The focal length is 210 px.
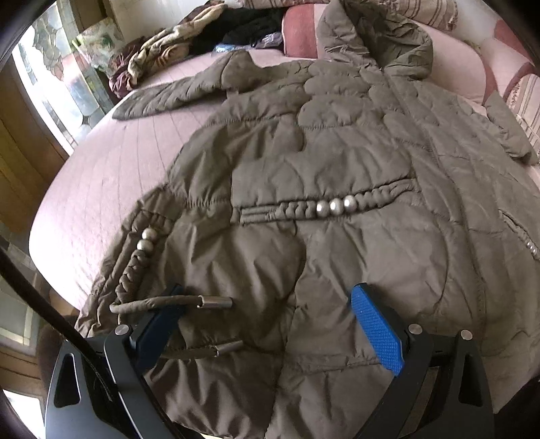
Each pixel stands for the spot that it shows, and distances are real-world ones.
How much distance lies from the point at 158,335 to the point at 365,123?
0.756 ft

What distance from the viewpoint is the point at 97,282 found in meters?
0.098

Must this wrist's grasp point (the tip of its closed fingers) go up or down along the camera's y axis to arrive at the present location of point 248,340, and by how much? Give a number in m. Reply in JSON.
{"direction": "down", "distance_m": 0.027}

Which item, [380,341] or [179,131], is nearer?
[380,341]

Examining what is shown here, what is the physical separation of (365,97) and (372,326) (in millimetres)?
285

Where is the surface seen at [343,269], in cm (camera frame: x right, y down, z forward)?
(4.2, 2.5, 10.9)

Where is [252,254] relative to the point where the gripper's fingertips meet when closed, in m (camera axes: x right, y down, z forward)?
(-0.009, -0.019, -0.014)

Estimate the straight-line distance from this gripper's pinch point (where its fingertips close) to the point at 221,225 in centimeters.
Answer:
4.6

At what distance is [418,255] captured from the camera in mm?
94

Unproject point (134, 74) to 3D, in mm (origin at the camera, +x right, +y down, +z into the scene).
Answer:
(-432, -486, 424)

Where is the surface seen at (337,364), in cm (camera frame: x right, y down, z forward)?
(3.5, 7.0, 8.5)

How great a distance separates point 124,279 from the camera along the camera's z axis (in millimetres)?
102

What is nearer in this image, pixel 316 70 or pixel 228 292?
pixel 228 292

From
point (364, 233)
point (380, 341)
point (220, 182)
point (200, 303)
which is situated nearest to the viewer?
point (380, 341)

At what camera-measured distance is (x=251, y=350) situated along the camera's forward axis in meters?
0.097

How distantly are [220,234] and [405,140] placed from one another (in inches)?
7.44

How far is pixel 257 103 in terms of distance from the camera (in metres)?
0.196

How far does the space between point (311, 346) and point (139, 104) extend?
508 millimetres

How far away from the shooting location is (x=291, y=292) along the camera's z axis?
0.111 m

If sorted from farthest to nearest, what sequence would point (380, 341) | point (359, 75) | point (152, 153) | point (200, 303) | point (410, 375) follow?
point (359, 75), point (152, 153), point (200, 303), point (380, 341), point (410, 375)

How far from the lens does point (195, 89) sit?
246 mm

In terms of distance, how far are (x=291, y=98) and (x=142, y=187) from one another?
0.650 feet

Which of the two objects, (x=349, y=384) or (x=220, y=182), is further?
(x=220, y=182)

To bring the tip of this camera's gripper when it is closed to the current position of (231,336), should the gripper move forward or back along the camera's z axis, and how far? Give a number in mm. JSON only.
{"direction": "back", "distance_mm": 32}

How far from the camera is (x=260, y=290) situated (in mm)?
107

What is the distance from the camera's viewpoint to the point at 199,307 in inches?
3.91

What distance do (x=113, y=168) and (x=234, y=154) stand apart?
0.217 m
